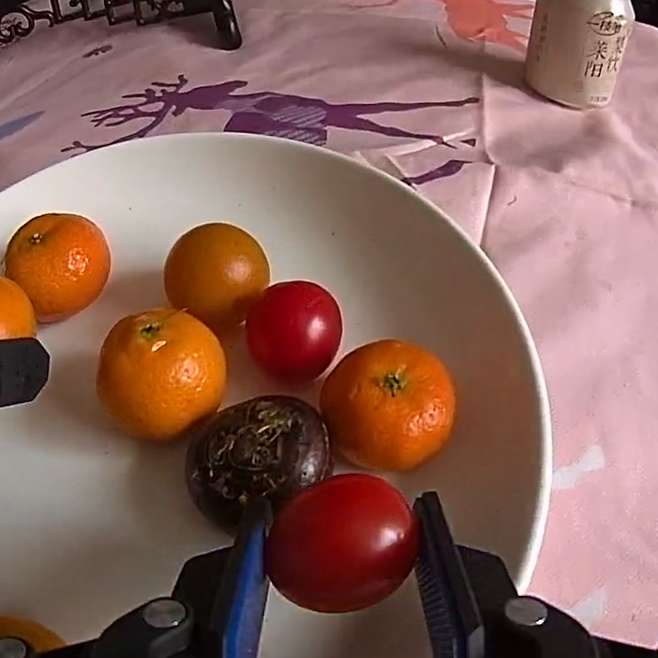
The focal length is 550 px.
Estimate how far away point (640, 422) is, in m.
0.17
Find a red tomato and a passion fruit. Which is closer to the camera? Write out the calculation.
Red tomato: pixel (342, 543), depth ≈ 10.3 cm
Passion fruit: pixel (257, 450), depth ≈ 13.8 cm
Depths: 10.3 < 13.8
Closer to the camera: red tomato
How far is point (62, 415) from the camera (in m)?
0.17
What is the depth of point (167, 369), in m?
0.14
